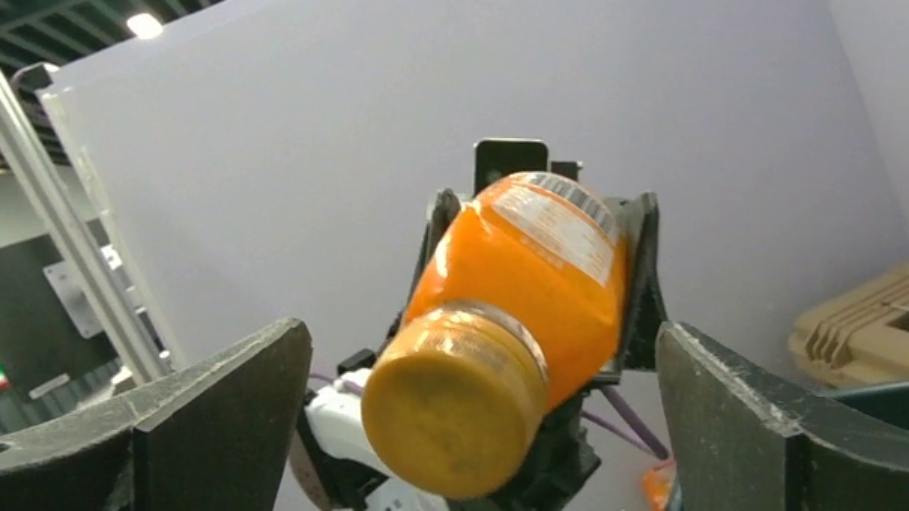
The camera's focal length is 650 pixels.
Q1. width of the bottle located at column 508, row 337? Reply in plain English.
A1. Side to side, the width of the bottle located at column 508, row 337 is about 0.051m.

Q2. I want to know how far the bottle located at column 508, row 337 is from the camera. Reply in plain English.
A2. The bottle located at column 508, row 337 has a depth from the camera of 0.151m.

